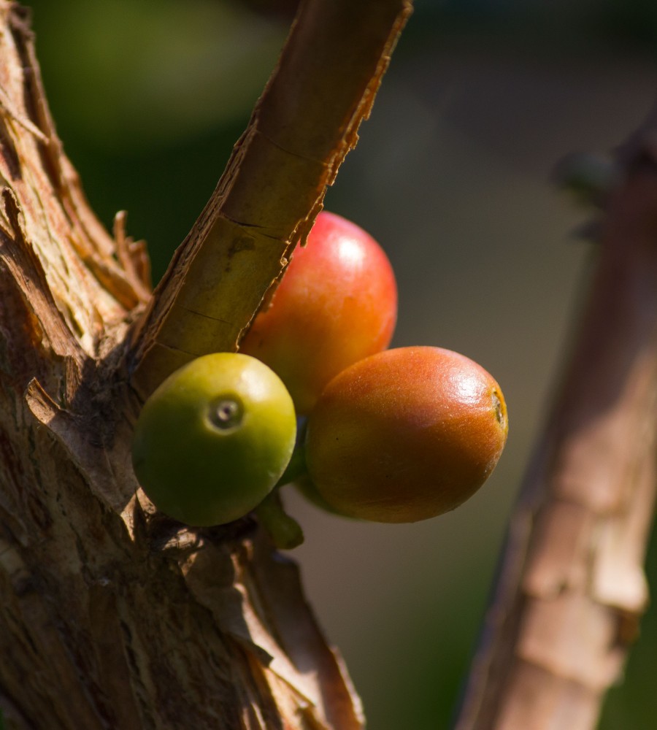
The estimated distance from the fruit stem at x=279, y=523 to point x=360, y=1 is 0.043 metres.
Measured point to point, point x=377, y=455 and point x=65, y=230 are 0.038 metres apart.
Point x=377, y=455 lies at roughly 0.101 metres from the camera.
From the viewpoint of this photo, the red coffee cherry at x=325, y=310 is 0.111 metres away.
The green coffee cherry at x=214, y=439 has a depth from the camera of 0.095 metres.
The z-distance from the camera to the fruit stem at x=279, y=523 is 0.108 metres.
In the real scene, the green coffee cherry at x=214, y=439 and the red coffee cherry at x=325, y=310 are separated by 0.020 metres, point to point.
